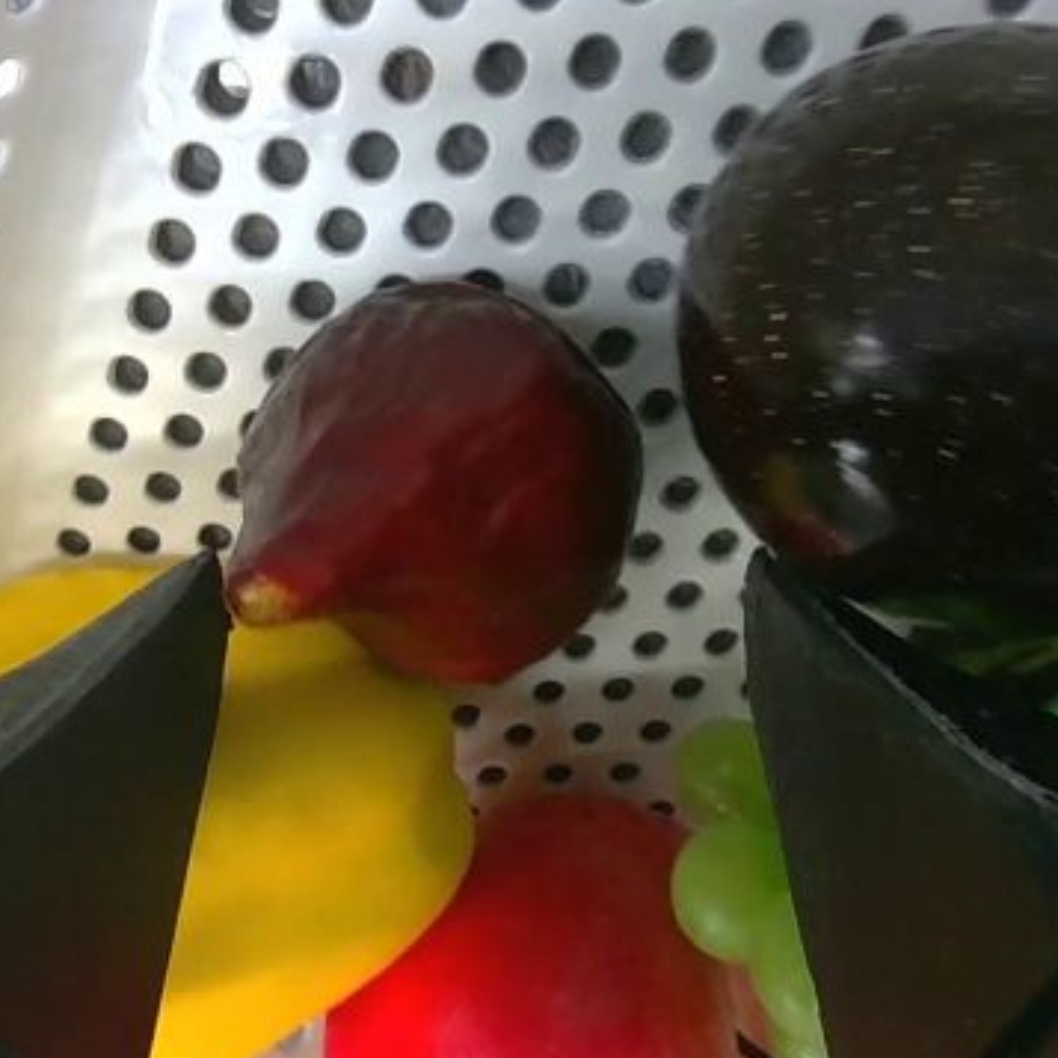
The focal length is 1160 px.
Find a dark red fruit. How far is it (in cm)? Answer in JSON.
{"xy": [440, 454], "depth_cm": 13.0}
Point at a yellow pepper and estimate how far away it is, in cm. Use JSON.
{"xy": [330, 860], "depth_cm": 13.8}
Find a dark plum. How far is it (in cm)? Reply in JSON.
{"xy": [1020, 336], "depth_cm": 10.5}
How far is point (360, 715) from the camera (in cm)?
15.1
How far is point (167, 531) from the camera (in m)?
0.19
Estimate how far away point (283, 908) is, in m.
0.14
